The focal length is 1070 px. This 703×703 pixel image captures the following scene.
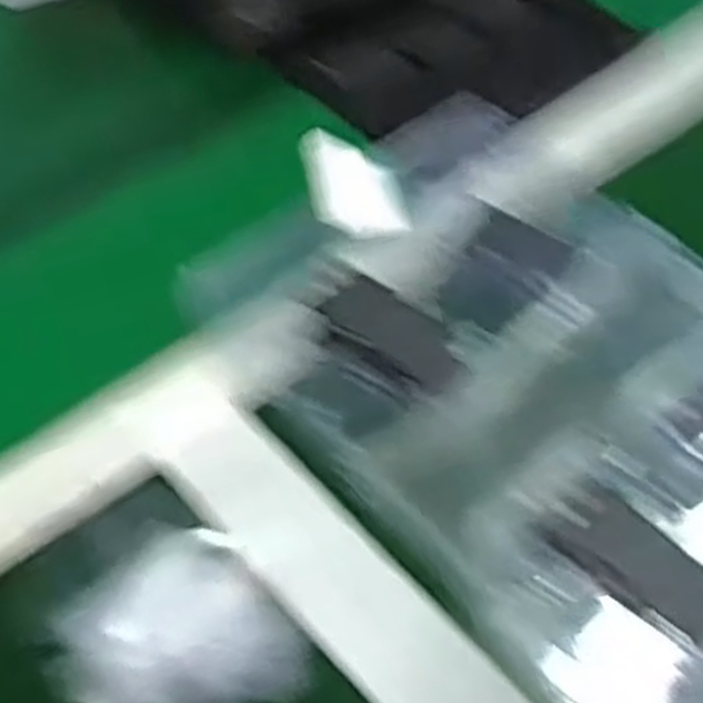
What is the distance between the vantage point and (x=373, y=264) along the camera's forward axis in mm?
582

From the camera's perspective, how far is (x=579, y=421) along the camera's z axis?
0.540 m

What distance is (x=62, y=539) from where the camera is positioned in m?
0.490

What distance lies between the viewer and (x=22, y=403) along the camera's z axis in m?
0.805

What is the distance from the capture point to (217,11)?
28.51 inches

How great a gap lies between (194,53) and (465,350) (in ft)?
1.107

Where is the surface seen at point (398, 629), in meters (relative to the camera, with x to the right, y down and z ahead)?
(0.020, 0.123, 0.486)

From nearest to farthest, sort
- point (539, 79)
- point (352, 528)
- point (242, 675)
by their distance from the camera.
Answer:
point (242, 675) → point (352, 528) → point (539, 79)

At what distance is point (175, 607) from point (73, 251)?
39.7cm

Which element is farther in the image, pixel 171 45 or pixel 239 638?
pixel 171 45

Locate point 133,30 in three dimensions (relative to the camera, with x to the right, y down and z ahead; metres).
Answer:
(-0.157, -0.232, 0.752)

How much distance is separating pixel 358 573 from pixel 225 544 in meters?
0.063

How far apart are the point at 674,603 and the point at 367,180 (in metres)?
0.268

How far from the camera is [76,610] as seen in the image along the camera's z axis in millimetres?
468

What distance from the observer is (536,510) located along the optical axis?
513 mm

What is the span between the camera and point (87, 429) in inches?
20.80

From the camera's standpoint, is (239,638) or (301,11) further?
(301,11)

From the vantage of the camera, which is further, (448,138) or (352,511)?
(448,138)

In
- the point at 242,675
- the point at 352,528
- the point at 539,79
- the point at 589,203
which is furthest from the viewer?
the point at 539,79

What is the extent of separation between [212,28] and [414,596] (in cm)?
43.2

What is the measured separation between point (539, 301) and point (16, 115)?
16.46 inches

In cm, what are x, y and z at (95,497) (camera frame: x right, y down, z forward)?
(-12.4, 7.0, 50.6)

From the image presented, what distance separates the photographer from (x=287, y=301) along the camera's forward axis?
22.48 inches
